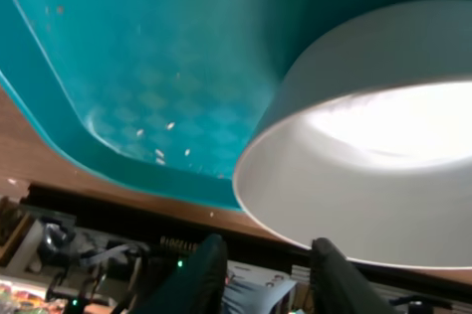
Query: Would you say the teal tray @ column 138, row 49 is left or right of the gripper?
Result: The teal tray @ column 138, row 49? left.
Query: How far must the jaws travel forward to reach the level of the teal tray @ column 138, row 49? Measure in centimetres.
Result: The teal tray @ column 138, row 49 is 6.1cm ahead.
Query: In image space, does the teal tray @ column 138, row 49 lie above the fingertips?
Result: Yes.
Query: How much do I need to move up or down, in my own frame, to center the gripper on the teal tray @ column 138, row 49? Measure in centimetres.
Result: Jog 4.6cm up.
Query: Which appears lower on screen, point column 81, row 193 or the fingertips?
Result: In the shot, the fingertips appear lower than point column 81, row 193.
